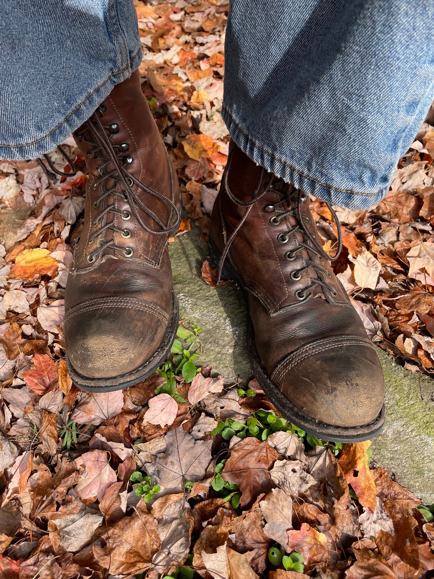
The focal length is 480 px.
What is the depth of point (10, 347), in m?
0.541
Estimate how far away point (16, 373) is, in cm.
52.2
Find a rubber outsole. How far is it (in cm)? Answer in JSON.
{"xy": [279, 397], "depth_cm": 45.3}
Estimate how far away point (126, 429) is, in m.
0.483
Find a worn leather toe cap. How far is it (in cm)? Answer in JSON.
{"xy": [334, 381], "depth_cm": 42.4}
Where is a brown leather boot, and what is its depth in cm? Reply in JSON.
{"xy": [121, 247], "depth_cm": 48.6}
